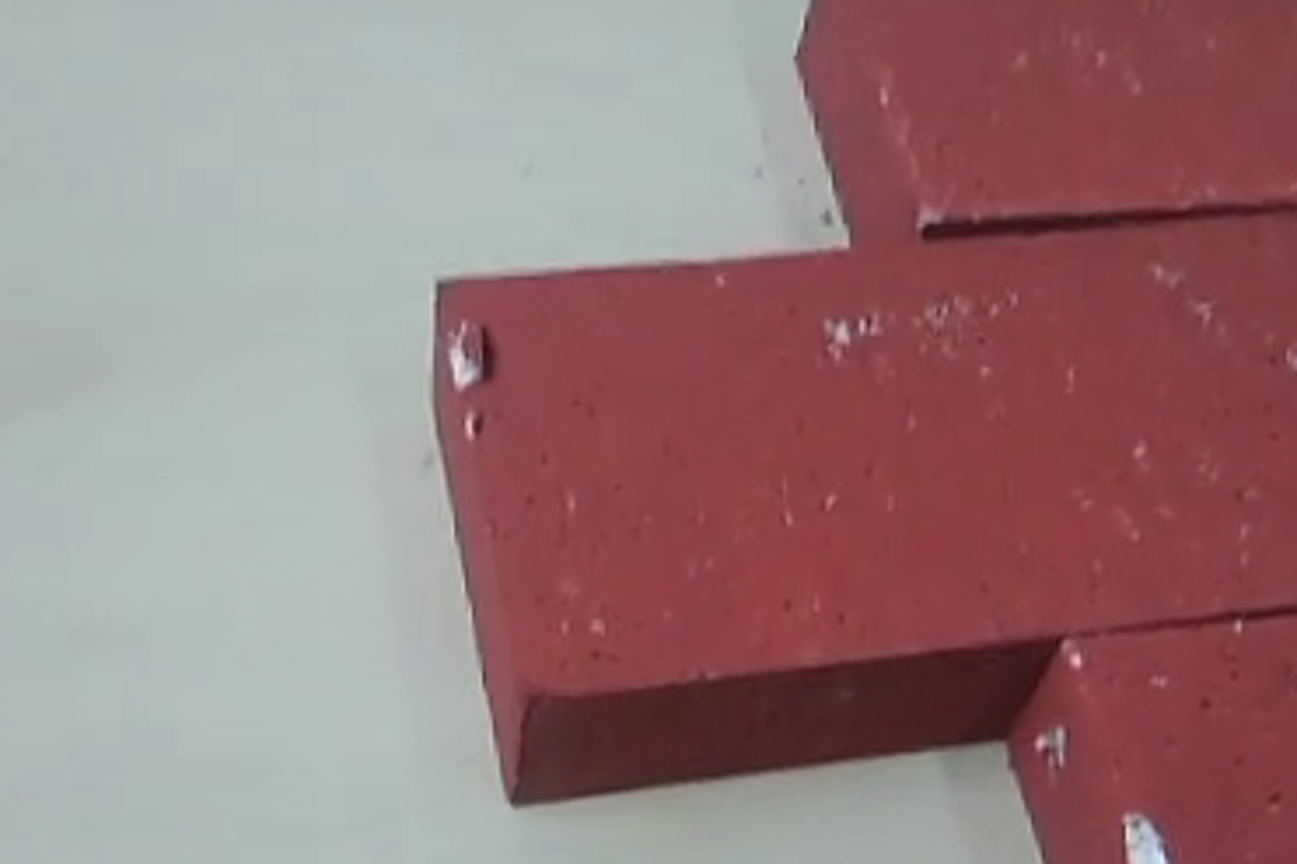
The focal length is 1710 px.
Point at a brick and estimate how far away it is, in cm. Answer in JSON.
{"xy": [791, 512], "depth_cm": 40.0}
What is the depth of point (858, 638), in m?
0.382
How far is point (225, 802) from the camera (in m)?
0.397
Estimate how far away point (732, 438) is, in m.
0.409
